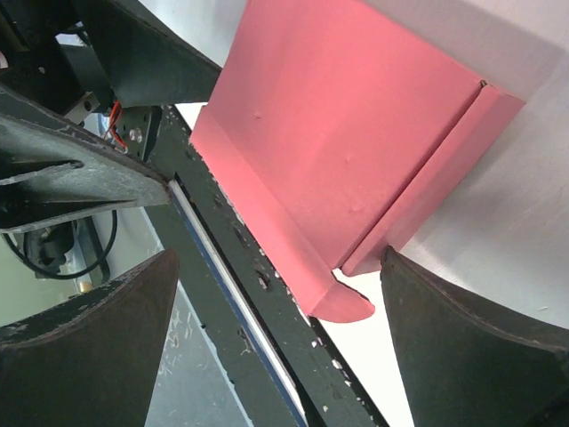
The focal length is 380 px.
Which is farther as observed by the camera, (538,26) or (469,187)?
(469,187)

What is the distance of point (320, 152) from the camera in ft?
0.490

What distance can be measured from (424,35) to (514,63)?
36 mm

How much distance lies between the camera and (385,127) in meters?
0.129

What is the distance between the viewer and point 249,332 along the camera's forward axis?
270 mm

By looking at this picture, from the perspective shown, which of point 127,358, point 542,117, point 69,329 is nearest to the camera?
point 69,329

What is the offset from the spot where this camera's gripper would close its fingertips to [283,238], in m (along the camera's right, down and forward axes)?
(0.002, -0.006, 0.015)

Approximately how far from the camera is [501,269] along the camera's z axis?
0.451ft

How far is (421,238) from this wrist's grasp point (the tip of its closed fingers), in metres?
0.061

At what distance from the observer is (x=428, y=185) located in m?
0.125

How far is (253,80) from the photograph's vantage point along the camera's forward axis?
0.176m

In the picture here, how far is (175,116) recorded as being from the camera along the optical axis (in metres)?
0.311

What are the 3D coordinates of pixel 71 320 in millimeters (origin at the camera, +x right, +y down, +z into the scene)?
(-44, 22, 79)

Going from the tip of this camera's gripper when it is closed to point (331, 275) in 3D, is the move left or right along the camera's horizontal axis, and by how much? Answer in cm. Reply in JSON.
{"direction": "right", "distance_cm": 2.0}

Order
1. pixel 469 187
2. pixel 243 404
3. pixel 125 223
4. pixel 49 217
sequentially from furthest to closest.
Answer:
pixel 125 223 > pixel 243 404 > pixel 49 217 > pixel 469 187

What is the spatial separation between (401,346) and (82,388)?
0.091m

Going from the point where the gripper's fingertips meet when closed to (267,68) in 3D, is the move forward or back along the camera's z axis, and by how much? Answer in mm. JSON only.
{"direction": "forward", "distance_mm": 21}

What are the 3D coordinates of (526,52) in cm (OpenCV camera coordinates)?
(7.7, -5.2, 12.2)

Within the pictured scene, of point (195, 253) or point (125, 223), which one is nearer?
point (195, 253)

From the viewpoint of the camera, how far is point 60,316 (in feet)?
0.268

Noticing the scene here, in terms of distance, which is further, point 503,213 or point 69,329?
point 503,213

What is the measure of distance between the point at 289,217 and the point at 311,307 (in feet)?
0.124

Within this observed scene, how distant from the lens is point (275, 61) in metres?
0.166

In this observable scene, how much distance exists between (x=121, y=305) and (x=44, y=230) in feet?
2.213

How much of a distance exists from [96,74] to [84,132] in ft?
0.402

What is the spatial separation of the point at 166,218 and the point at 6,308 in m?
2.104

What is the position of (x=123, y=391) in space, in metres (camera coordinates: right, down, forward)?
(-0.041, 0.046, 0.097)
